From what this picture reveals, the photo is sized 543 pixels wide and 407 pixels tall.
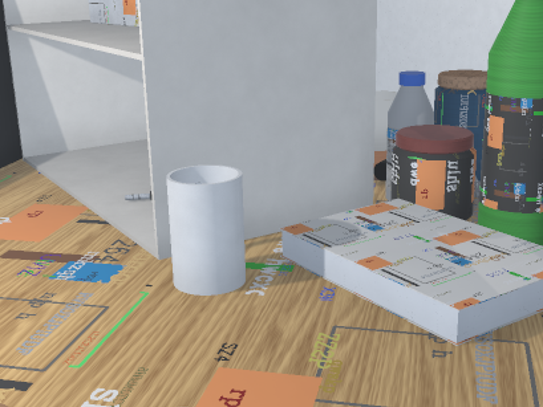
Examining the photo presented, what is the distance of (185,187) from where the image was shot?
25.31 inches

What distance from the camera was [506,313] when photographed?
1.975ft

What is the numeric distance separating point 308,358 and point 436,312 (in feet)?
0.349

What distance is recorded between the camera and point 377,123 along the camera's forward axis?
1.133 metres

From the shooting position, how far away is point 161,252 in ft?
2.465

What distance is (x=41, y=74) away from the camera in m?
1.130

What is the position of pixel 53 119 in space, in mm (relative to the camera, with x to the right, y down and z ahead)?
(-327, -125, 1156)

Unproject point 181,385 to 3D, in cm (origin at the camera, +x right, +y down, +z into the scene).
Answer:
(-6.2, 12.5, 52.8)

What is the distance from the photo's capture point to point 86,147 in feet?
3.918

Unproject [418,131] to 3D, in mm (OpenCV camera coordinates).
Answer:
(159, -77, 835)

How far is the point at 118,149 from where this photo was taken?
3.879 feet

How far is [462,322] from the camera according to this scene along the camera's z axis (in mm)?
573

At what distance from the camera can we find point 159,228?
74.4 centimetres
